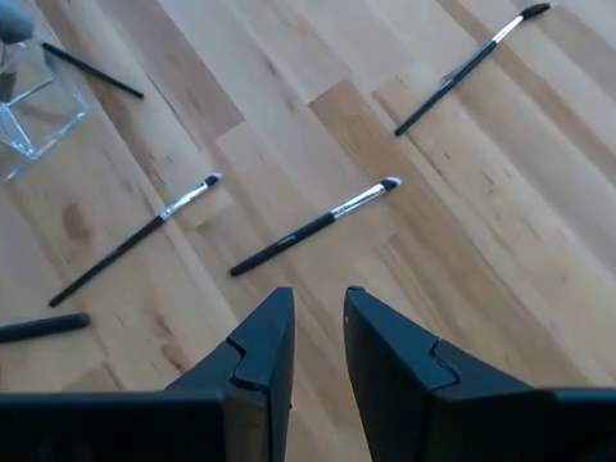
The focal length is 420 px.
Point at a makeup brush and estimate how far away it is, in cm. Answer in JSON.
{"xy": [389, 184], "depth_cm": 29.8}
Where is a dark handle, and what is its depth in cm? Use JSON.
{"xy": [41, 327], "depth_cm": 29.4}
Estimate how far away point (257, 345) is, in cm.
7.1
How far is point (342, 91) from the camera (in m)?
0.318
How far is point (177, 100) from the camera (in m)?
0.329
